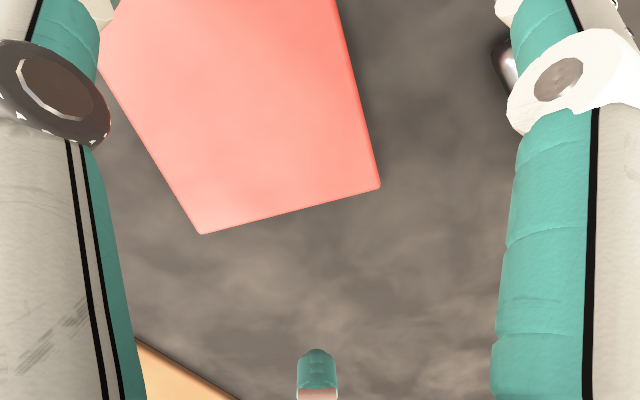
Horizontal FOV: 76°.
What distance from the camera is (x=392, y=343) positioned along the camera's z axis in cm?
28.6

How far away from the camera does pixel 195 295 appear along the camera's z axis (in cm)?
25.1

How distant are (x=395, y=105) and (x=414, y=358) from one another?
0.197 m

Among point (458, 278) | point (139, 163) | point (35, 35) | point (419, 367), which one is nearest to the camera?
point (35, 35)

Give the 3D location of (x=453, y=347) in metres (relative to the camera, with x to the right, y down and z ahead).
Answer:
(0.095, 0.105, 0.291)

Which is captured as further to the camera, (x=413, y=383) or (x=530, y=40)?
(x=413, y=383)

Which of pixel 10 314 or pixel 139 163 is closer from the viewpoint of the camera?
pixel 10 314

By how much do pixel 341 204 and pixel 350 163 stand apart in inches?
1.14

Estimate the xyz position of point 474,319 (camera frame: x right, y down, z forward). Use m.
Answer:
(0.104, 0.080, 0.274)

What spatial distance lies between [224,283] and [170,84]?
125 millimetres

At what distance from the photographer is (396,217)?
222mm

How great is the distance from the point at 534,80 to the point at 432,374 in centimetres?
29.3

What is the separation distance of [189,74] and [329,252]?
0.121m

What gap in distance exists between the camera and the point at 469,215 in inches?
8.77

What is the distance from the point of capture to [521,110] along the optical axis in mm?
64

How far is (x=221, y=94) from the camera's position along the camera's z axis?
0.567 ft

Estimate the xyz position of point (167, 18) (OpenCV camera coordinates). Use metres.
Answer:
(-0.058, -0.069, 0.155)

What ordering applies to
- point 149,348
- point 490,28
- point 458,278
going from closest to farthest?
point 490,28 → point 458,278 → point 149,348

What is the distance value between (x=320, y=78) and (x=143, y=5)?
0.236 ft

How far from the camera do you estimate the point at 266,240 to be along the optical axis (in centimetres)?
22.8

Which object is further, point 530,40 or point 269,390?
point 269,390

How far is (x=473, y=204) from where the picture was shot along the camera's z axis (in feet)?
0.717

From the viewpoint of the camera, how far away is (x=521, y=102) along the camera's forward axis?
2.54 inches
